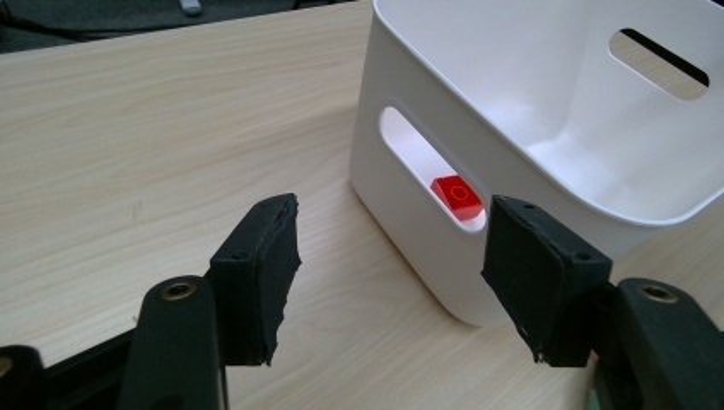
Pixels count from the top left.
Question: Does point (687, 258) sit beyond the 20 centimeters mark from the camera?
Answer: yes

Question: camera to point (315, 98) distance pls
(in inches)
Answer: 14.3

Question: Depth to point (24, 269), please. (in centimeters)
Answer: 22.8

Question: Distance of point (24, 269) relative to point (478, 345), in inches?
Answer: 11.5

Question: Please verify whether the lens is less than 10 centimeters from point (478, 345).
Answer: no

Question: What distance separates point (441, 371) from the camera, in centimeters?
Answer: 23.2

